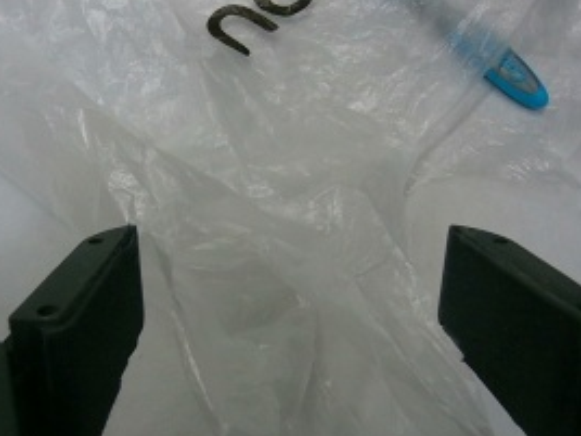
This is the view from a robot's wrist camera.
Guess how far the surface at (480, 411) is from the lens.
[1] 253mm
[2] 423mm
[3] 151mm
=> [3] 151mm
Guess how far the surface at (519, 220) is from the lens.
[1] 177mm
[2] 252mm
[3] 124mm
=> [1] 177mm
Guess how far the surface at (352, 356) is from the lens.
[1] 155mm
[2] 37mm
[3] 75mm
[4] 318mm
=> [1] 155mm
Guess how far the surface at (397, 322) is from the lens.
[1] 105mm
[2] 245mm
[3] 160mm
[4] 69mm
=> [3] 160mm
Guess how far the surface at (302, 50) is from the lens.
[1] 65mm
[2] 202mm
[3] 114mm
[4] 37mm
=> [2] 202mm
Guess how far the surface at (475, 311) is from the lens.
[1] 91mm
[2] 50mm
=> [1] 91mm
